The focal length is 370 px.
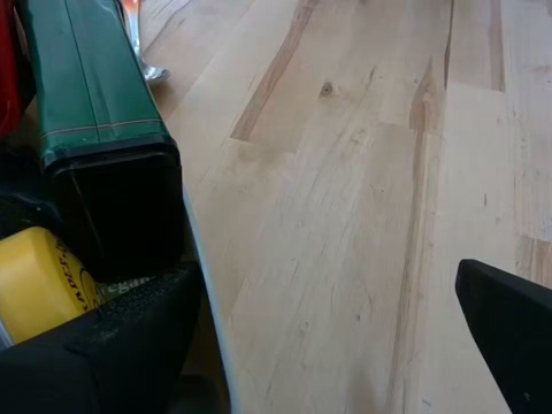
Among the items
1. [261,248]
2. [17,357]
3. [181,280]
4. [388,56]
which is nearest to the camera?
[17,357]

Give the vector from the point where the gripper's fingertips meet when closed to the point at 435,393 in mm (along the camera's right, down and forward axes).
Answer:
(54, 62, 49)

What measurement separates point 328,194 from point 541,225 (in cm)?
12.4

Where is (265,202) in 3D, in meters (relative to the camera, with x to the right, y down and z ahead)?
(-0.006, -0.002, 0.213)

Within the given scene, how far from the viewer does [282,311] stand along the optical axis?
0.18 metres

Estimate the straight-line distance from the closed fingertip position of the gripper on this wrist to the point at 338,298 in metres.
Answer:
0.08

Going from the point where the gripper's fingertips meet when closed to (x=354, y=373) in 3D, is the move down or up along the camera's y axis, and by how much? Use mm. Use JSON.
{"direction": "down", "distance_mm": 54}

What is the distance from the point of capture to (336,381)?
0.16 meters

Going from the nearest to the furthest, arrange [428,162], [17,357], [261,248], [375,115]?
1. [17,357]
2. [261,248]
3. [428,162]
4. [375,115]

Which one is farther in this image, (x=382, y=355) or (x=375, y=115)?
(x=375, y=115)

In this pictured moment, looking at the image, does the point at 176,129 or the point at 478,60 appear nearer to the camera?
the point at 176,129

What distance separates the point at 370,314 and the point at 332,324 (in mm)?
19

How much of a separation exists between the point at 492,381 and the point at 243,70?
24.6 centimetres

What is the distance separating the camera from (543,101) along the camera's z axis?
26.7cm

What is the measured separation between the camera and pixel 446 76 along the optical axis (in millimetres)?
282

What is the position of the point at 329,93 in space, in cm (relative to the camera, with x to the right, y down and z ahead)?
(3.9, -8.1, 26.7)

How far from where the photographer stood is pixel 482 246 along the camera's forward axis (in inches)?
7.79

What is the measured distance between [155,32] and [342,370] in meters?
0.28

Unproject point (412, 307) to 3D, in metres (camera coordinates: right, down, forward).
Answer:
(0.068, 0.050, 0.180)

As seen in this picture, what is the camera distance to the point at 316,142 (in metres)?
0.24

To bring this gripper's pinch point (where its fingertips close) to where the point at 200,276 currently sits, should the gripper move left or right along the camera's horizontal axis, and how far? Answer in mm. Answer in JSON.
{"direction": "left", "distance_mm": 38}

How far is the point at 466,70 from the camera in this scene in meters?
0.29

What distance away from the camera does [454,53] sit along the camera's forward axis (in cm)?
30.0

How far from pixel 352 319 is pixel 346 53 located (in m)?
0.21

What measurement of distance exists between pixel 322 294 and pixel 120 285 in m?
0.10

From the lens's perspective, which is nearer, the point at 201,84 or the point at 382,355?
the point at 382,355

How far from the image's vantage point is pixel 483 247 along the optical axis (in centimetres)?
19.7
